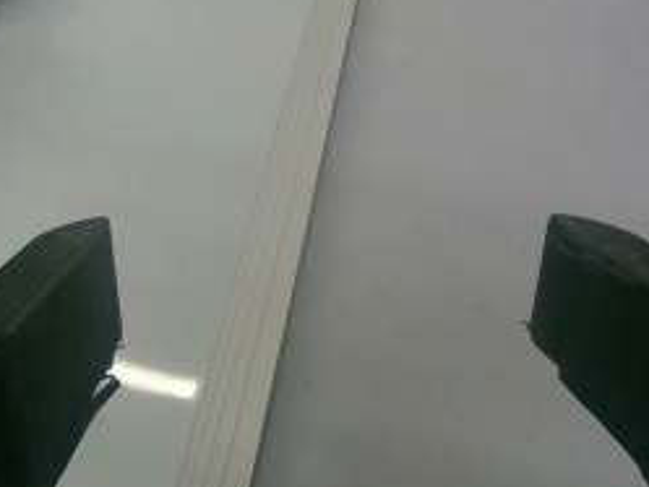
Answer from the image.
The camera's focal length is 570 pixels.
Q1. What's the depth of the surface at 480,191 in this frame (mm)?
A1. roughly 187 millimetres

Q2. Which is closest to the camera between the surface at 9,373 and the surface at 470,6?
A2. the surface at 9,373

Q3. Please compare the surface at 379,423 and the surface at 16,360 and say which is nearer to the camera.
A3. the surface at 16,360

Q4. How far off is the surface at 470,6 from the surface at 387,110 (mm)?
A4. roughly 73 millimetres

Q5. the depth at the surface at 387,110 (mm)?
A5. roughly 205 millimetres

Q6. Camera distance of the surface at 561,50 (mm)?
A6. roughly 228 millimetres

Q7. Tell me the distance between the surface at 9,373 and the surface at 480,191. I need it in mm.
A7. roughly 154 millimetres

